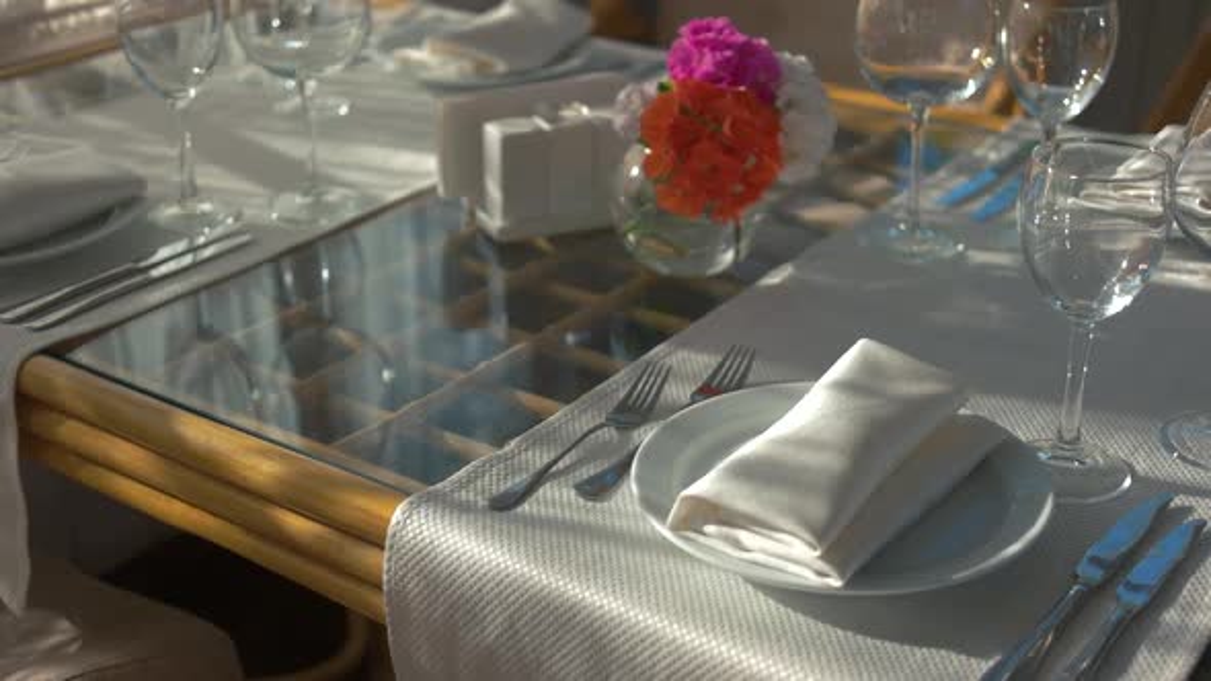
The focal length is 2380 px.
The segment joining the silver knife at (142, 279) and the white dinner plate at (910, 556) has a length of 0.68 m.
Of the flower bouquet and the white dinner plate at (910, 556), nearest the camera position is the white dinner plate.
The nearer to the camera, of the silver knife at (142, 279) and the wine glass at (1092, 273), is the wine glass.
